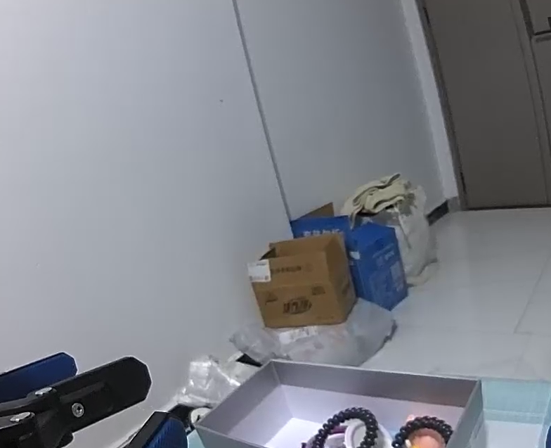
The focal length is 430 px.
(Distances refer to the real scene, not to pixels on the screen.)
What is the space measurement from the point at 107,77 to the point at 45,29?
233mm

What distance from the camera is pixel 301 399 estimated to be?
34.4 centimetres

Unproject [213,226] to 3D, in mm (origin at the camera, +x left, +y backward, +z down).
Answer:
(187, -1292, 6)

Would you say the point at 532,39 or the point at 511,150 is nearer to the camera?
the point at 532,39

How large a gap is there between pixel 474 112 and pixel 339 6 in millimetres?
1036

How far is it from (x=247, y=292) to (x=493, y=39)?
1.930 metres

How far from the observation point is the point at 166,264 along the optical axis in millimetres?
1169

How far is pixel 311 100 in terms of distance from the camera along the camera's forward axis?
1661 millimetres

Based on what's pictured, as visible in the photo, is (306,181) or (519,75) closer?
(306,181)

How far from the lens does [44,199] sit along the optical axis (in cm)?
93.9

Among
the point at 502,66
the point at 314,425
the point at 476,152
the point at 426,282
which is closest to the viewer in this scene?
the point at 314,425

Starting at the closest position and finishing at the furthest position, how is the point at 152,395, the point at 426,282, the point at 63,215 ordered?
the point at 63,215
the point at 152,395
the point at 426,282

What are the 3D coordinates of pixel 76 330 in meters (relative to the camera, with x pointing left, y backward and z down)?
(0.500, -0.965, 0.235)

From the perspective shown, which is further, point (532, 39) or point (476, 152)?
point (476, 152)

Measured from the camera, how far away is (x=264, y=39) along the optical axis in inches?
58.65

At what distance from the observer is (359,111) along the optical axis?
190.1cm

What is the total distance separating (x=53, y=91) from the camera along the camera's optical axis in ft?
3.138

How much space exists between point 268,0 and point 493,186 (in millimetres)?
1678

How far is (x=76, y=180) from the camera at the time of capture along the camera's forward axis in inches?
39.38

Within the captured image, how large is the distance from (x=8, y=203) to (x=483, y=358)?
4.111ft

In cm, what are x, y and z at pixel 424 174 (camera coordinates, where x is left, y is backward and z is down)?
(-82.2, -233.1, -29.5)

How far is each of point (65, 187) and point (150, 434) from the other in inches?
40.53

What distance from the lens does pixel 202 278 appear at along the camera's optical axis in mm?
1249
